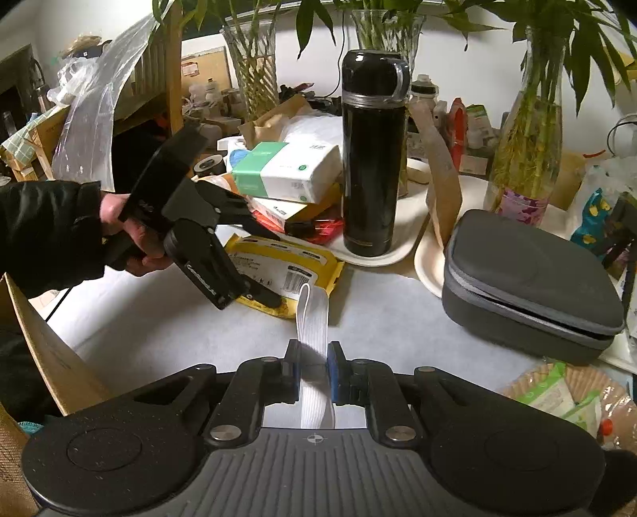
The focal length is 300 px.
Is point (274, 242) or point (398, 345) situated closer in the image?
point (398, 345)

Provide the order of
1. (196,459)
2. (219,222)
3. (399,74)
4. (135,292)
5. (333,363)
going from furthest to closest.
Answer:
(135,292), (219,222), (399,74), (333,363), (196,459)

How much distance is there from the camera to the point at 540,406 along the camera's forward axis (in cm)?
18.5

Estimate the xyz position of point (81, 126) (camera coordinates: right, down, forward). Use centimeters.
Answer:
(-65.5, -41.9, 56.0)

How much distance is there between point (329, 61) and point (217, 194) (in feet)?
2.808

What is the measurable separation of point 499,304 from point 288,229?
27.2 centimetres

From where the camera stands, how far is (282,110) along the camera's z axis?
0.506m

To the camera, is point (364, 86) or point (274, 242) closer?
point (364, 86)

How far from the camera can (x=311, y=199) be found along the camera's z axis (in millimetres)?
378

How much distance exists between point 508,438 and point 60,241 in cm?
33.4

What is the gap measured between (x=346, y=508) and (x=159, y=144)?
85.6 cm

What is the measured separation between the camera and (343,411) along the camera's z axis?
0.235m

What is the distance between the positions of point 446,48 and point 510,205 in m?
0.623

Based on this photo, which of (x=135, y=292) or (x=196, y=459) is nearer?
(x=196, y=459)

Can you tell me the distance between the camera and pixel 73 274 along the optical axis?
229 mm

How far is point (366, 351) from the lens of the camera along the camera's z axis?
0.284m

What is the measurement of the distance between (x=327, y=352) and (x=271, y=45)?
541 millimetres

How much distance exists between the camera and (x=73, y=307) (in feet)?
1.149

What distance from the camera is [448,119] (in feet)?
2.026

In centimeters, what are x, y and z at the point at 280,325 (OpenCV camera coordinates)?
(-3.7, 5.2, 31.2)

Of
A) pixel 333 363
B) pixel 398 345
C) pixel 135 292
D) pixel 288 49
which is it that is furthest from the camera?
pixel 288 49

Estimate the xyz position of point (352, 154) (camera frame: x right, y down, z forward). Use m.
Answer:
(0.038, -0.126, 0.289)

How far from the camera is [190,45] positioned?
101.4 centimetres
